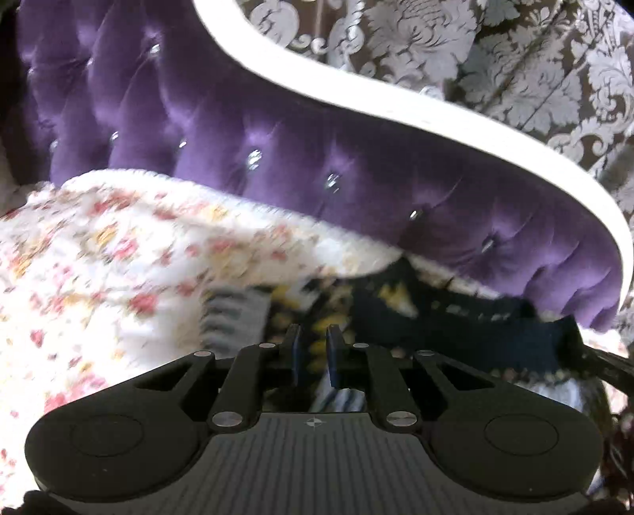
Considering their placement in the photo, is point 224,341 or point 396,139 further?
point 396,139

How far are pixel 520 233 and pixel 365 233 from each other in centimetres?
18.3

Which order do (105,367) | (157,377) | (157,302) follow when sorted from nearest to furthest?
(157,377)
(105,367)
(157,302)

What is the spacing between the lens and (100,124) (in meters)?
0.259

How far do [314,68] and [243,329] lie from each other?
275 millimetres

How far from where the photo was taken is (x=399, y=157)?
0.902 feet

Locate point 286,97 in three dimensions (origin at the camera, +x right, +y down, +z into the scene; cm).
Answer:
(-2.8, -17.6, 27.5)

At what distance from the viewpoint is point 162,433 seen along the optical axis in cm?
4.8

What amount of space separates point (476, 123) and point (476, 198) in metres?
0.086

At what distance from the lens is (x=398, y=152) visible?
0.898 ft

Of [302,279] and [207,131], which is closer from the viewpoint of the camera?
[302,279]

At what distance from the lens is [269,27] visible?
0.256 metres

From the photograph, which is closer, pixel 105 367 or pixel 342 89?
pixel 105 367

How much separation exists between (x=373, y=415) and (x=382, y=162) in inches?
10.40

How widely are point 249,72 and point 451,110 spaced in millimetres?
224

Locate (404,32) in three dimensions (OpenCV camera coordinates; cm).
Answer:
(9.9, -25.2, 23.6)

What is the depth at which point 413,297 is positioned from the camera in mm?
249

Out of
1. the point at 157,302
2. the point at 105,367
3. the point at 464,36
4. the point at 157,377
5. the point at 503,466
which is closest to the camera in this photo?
the point at 503,466

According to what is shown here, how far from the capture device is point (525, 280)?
0.981ft

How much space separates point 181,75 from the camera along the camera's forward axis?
0.824ft

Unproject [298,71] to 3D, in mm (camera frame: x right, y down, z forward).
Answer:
(-16, -210, 271)

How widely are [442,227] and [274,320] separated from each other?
0.209m

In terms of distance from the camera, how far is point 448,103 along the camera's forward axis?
0.880 feet
